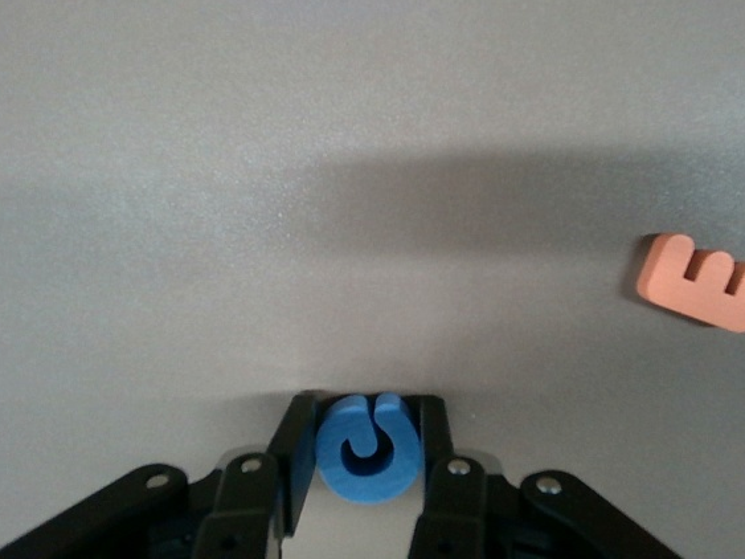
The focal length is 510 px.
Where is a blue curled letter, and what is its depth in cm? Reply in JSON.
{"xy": [367, 453], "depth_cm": 14.9}
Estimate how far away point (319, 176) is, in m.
0.153
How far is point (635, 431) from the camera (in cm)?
15.5
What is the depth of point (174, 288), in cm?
15.9
